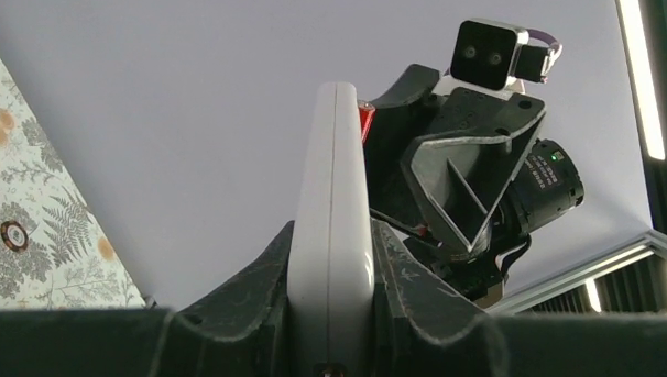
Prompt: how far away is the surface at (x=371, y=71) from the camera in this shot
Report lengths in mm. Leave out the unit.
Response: 780

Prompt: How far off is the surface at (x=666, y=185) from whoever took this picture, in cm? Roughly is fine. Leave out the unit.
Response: 264

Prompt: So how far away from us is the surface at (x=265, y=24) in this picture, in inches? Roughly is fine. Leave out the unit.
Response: 29

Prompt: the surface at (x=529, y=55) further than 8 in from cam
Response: Yes

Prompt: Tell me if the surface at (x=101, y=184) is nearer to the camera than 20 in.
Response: No

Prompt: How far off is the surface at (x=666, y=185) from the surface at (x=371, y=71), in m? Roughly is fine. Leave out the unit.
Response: 2.63

